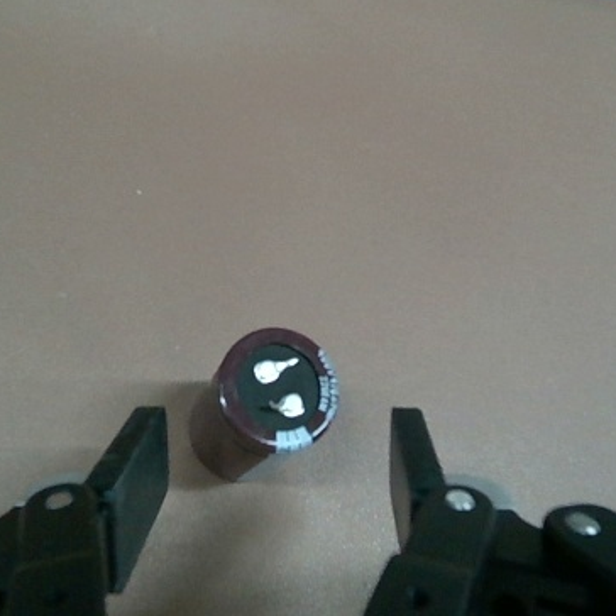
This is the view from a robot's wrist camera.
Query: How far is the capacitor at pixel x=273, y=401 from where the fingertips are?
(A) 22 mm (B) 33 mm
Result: (A) 22 mm
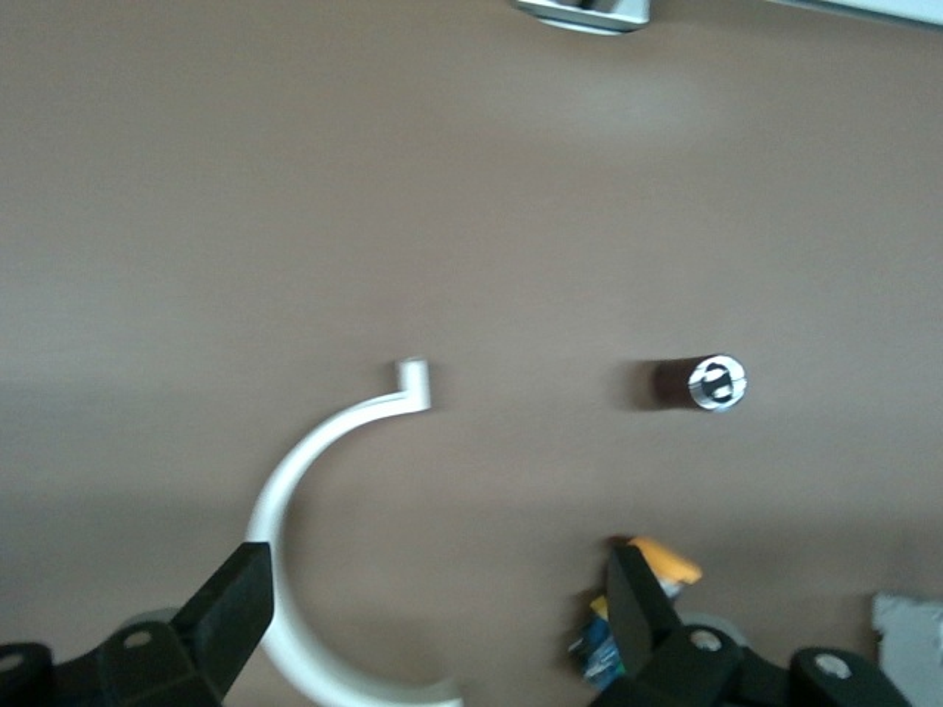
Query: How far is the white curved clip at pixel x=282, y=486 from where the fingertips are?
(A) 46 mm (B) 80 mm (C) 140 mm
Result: (C) 140 mm
